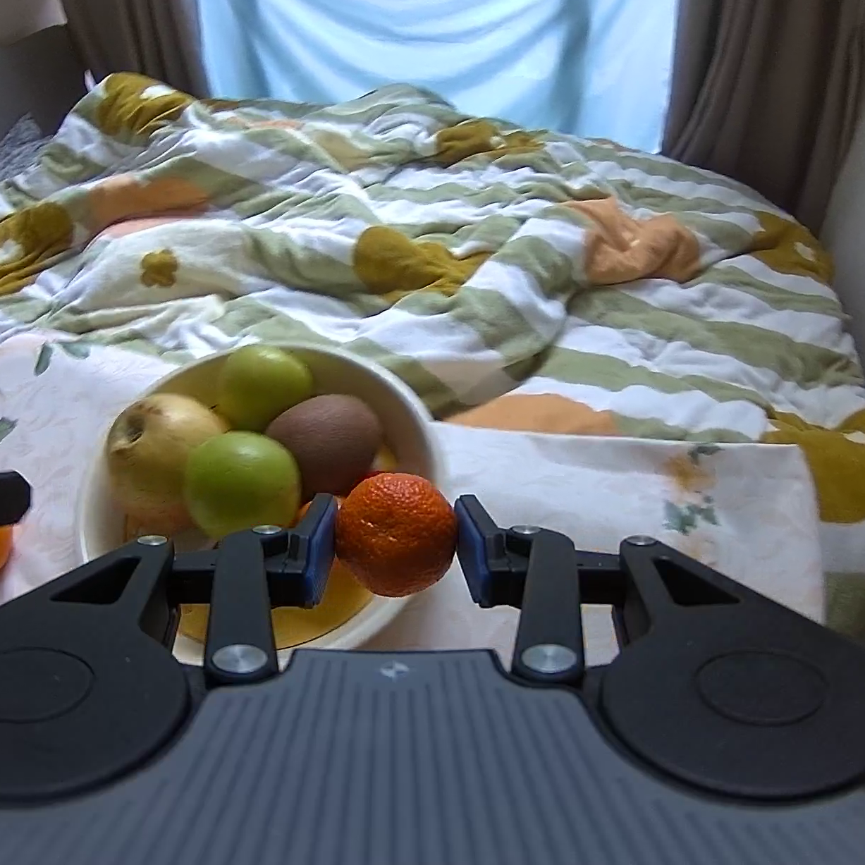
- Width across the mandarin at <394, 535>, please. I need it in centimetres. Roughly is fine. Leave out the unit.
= 3
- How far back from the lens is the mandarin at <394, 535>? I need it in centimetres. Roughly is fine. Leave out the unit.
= 12
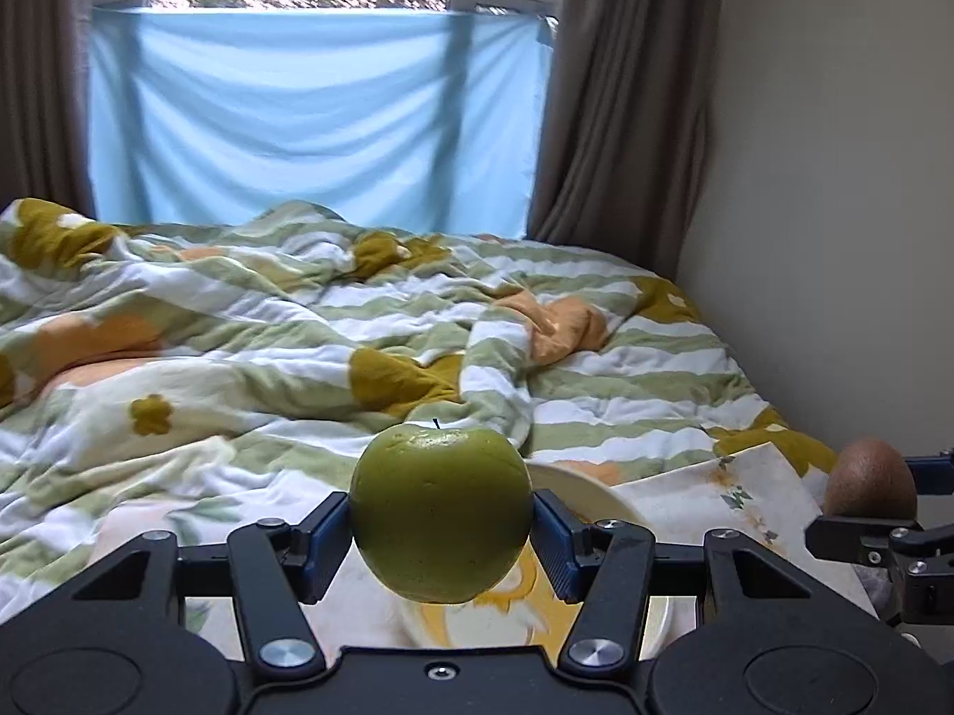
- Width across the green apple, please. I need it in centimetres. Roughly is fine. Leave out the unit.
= 5
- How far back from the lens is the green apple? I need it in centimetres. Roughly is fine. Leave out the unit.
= 12
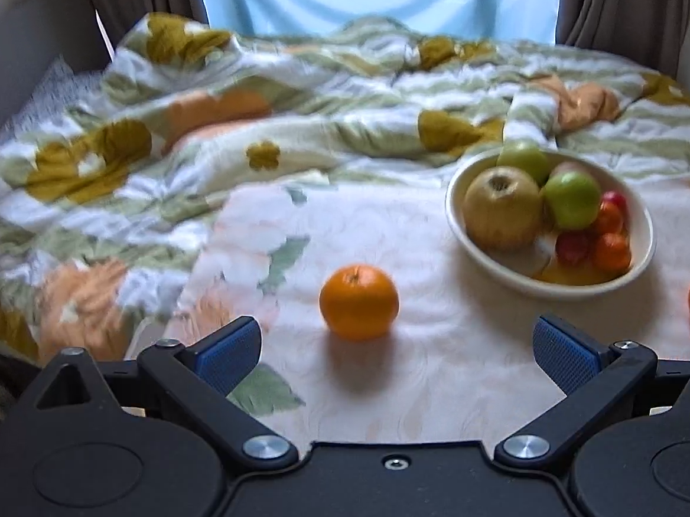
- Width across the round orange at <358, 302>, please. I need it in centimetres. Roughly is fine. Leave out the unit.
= 6
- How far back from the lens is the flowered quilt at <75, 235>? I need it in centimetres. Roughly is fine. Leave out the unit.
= 67
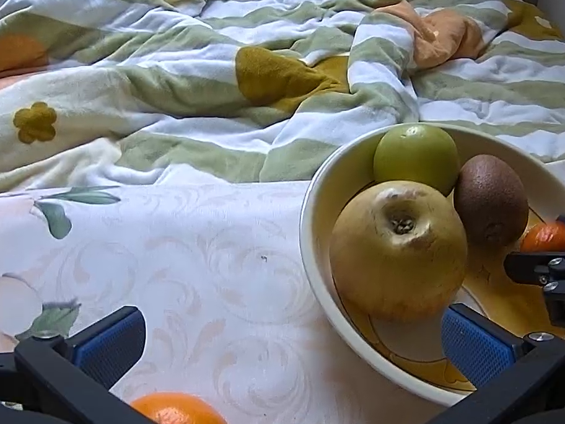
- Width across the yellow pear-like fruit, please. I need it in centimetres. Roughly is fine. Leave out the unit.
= 7
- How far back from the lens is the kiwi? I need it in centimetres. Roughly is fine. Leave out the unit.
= 25
